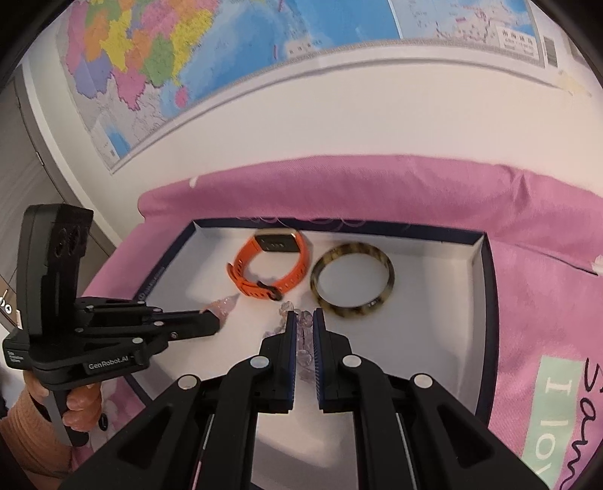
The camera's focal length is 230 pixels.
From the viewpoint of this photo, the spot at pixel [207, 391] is 6.9 centimeters away.
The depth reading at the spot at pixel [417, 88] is 13.8 centimeters.
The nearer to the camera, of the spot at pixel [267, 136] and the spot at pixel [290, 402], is the spot at pixel [290, 402].
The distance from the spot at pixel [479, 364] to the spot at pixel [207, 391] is 13.4 centimeters.
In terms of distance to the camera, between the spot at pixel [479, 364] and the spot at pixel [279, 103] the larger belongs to the spot at pixel [279, 103].
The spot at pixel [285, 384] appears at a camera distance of 7.4 centimeters.
